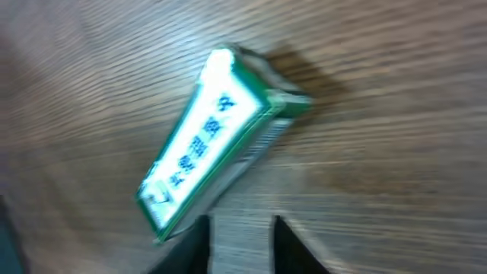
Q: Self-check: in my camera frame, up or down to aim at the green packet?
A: up
